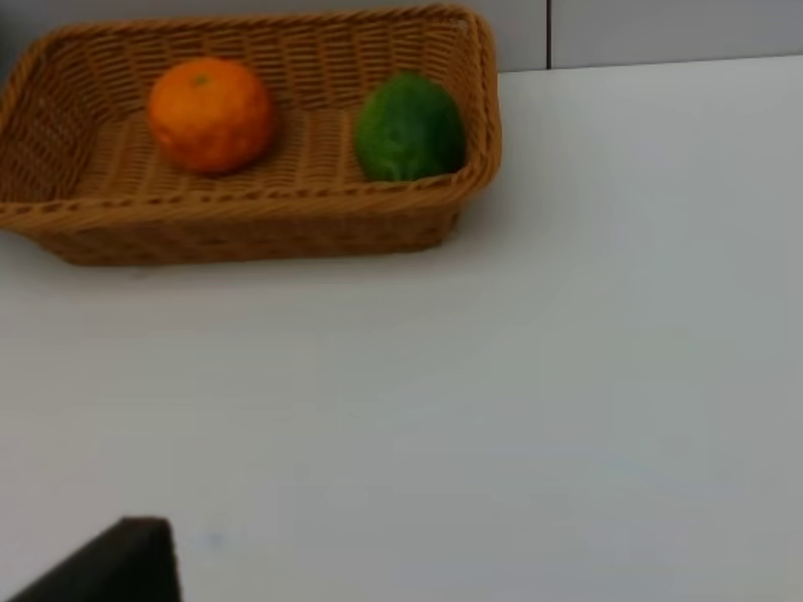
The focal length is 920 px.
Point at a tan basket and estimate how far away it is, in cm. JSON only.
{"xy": [243, 217], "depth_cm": 47.6}
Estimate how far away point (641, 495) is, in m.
0.421
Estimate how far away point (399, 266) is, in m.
0.535
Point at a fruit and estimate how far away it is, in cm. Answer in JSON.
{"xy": [209, 109], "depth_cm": 54.6}
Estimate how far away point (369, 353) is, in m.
0.489
